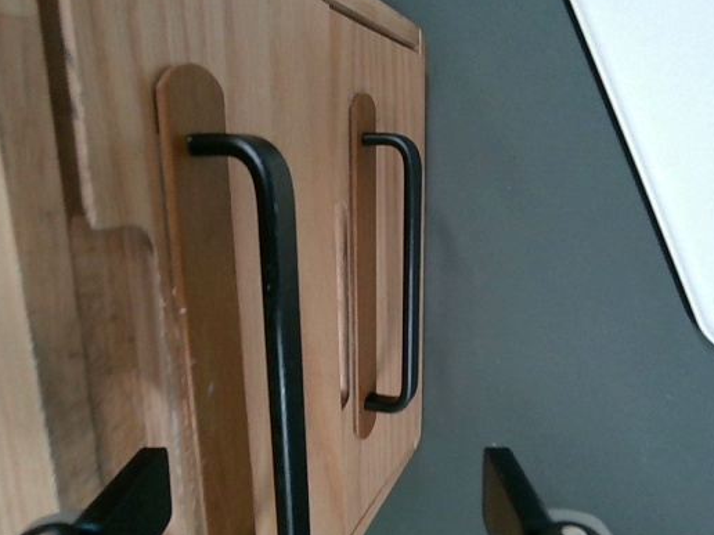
1. How far off is the surface at (341,166) from whoever took this picture? Answer in centimetres.
27.9
2. Distance to the surface at (543,130) exceeds distance to the surface at (51,198) by how much? Answer in centimetres.
24.5
3. Give me the range from the camera to the surface at (363,24). Answer in centimetres.
29.8
